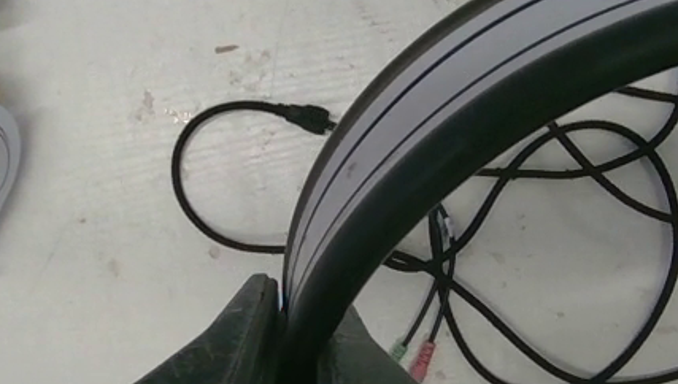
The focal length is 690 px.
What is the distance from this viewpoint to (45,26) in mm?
375

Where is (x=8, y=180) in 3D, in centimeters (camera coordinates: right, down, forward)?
(-17.7, -0.6, 36.4)

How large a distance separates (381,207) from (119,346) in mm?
328

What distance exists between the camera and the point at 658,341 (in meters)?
0.364

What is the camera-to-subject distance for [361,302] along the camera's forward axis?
1.222 ft

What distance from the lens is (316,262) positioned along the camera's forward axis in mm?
99

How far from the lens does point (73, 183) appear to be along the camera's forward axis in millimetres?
379

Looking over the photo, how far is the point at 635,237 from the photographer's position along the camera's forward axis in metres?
0.362

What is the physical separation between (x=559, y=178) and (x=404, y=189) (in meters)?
0.291

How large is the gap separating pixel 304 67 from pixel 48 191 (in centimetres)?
15.8

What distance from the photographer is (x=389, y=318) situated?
14.65 inches

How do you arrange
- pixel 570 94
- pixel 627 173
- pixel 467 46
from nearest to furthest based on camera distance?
pixel 570 94, pixel 467 46, pixel 627 173

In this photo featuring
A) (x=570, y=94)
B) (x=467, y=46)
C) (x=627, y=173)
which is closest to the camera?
(x=570, y=94)

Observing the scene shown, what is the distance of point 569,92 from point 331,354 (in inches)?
1.87

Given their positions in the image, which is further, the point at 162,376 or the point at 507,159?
the point at 507,159

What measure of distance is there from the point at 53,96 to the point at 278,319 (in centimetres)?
31.0

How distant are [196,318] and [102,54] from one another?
0.503 feet

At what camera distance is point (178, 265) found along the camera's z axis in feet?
1.239

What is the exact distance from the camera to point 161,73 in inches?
14.68

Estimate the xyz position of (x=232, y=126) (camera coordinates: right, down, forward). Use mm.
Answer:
(-58, -35, 372)

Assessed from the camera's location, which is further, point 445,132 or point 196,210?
point 196,210

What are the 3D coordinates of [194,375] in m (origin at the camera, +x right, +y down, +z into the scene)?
(-0.019, 0.024, 0.088)

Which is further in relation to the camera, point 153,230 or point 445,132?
point 153,230
